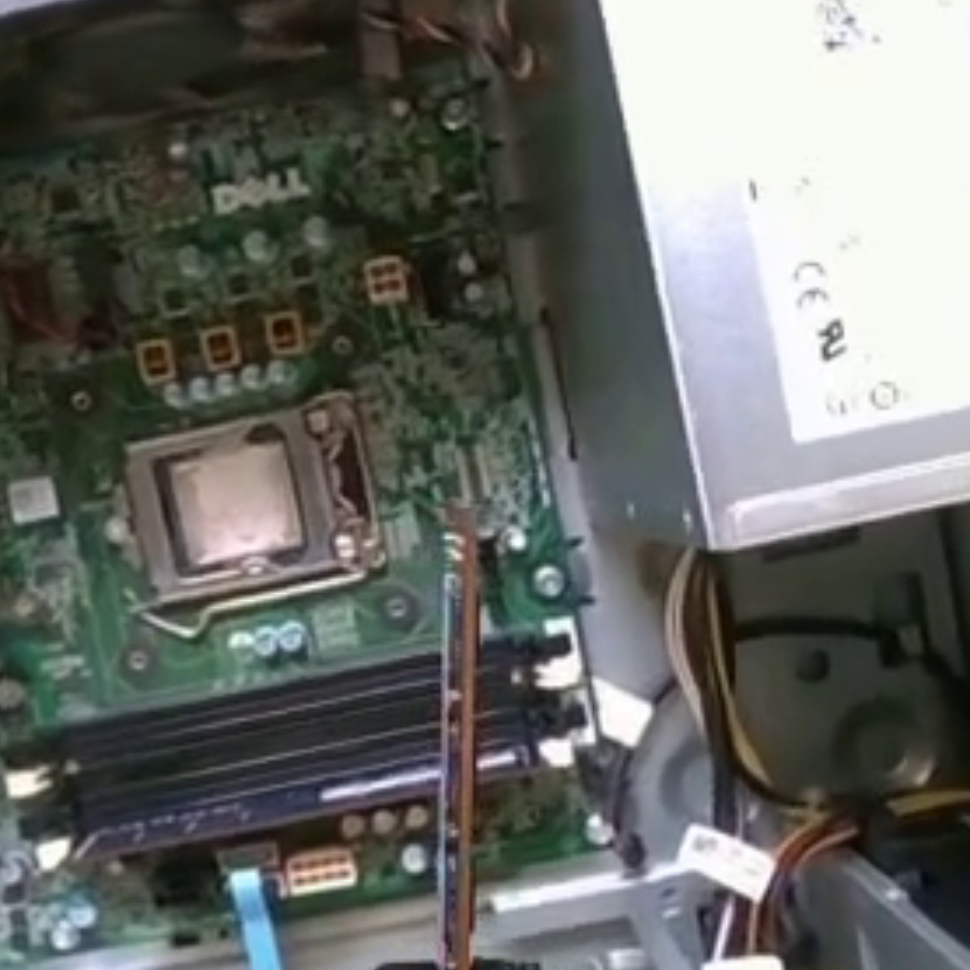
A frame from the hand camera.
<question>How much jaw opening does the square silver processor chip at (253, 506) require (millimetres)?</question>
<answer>46 mm.</answer>
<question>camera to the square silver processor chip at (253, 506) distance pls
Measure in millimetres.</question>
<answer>386 mm.</answer>
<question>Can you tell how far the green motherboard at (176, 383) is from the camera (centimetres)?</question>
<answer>38.1 cm.</answer>
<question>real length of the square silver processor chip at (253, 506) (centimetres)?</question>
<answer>6.6 cm.</answer>
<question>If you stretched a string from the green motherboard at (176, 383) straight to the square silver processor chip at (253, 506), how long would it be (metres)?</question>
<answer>0.040 m.</answer>
